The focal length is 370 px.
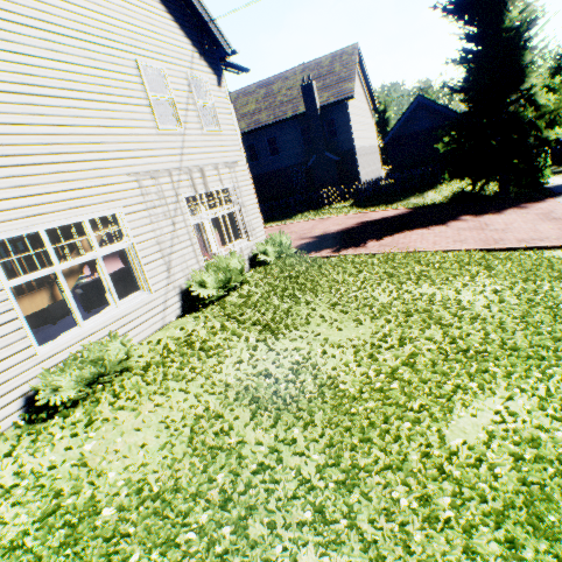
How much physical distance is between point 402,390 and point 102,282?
10.3 m

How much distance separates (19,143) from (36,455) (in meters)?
5.07

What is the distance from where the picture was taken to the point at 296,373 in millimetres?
6230

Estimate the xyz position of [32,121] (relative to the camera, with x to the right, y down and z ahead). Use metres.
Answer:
(-4.38, -2.79, 6.87)

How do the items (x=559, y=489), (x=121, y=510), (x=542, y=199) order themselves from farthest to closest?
(x=542, y=199) > (x=121, y=510) > (x=559, y=489)

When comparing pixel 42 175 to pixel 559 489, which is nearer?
pixel 559 489

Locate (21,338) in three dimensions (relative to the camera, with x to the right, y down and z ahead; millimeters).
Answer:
(-4234, 958, 6193)

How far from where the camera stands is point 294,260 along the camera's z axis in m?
12.2

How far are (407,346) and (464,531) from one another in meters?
3.67

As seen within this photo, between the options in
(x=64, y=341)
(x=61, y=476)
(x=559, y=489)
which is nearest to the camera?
(x=559, y=489)

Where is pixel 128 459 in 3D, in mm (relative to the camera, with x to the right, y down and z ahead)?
(-2006, 2376, 4883)

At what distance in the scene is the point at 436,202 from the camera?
22.9 m

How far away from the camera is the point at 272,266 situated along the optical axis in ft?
36.4

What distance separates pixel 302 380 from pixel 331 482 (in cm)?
205

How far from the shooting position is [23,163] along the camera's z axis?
6.64m

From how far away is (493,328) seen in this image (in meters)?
6.85

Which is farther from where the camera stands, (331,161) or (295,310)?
(331,161)

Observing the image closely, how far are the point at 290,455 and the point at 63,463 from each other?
3.07m

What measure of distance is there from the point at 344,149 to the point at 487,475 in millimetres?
28215

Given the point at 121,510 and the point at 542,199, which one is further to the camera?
the point at 542,199

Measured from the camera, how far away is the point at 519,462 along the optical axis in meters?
3.99

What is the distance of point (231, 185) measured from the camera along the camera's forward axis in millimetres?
12448

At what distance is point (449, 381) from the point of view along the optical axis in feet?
17.8
